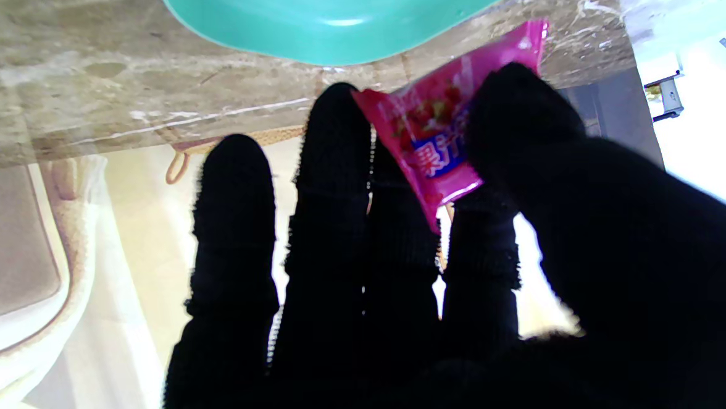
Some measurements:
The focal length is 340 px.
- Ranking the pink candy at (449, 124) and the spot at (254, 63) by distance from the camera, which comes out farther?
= spot at (254, 63)
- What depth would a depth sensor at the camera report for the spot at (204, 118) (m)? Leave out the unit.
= 0.267
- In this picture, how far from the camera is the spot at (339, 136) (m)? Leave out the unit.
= 0.088
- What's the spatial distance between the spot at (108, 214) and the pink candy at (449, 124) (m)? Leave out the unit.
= 0.282
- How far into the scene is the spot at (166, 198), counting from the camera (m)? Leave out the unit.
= 0.287
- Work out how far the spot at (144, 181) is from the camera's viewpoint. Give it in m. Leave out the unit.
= 0.283
